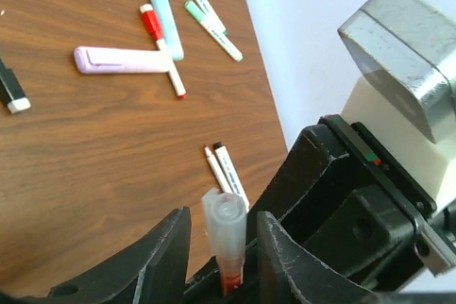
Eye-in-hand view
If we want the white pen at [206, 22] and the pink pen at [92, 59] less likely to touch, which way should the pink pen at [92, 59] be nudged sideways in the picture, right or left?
left
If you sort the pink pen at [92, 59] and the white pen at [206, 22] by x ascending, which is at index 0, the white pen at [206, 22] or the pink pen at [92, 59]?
the pink pen
